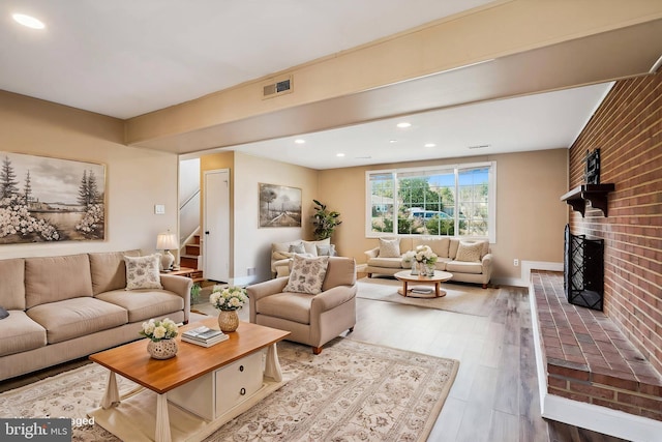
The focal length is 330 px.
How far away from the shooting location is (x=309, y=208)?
799 cm

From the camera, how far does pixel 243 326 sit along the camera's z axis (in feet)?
8.96

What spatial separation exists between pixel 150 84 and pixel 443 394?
359cm

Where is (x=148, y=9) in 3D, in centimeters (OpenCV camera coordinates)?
(-109, -126, 198)

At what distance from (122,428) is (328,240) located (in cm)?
560

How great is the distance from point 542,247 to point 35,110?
7.41m

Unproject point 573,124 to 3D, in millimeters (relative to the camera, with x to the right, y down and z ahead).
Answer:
(3108, -1233, 4242)

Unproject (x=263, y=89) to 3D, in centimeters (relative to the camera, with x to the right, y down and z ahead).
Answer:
(-60, -117, 294)

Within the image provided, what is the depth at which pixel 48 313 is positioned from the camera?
112 inches

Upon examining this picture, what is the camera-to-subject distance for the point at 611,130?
2.96 metres

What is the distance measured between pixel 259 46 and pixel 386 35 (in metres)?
0.90

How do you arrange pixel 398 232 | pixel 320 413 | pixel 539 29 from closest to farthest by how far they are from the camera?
pixel 539 29
pixel 320 413
pixel 398 232

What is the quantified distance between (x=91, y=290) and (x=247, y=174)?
3329 mm

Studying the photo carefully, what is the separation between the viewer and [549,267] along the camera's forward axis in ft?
19.1

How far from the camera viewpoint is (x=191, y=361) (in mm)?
2047

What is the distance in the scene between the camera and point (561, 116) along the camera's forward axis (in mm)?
3908

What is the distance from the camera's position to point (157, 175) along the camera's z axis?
458 cm

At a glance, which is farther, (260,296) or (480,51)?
(260,296)

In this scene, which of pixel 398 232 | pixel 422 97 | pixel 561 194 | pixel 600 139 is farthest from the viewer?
pixel 398 232

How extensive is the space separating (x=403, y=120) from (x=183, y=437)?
372cm

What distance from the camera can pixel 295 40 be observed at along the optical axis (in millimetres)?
2318

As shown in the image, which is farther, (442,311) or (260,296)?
(442,311)

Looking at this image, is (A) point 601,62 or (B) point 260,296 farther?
(B) point 260,296
